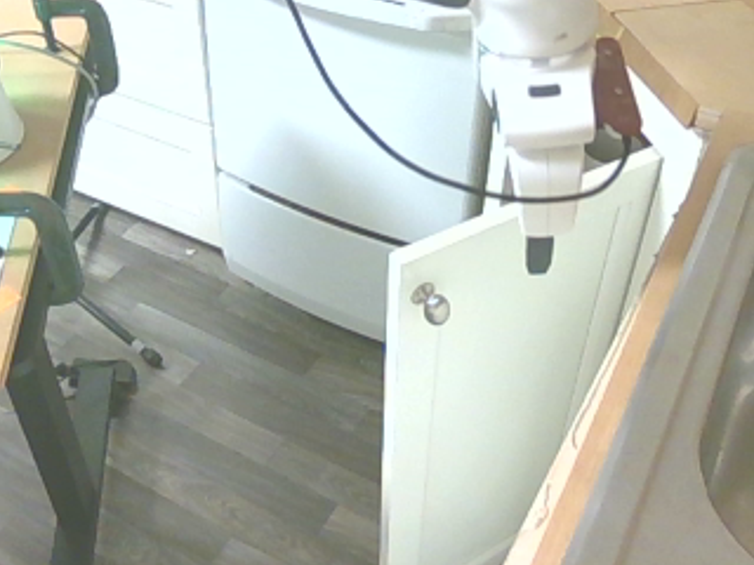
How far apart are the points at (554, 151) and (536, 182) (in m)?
0.024
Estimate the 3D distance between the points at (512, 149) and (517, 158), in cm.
0.7
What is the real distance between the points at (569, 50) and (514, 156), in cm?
8.0
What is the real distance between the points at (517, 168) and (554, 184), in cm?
2.9
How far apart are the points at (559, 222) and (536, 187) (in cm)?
3.7
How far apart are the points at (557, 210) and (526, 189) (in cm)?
2.9
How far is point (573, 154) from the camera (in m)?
0.624
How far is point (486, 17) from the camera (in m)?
0.627
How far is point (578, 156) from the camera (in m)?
0.624
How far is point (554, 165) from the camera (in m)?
0.625
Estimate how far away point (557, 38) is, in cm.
61.3
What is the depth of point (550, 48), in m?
0.616
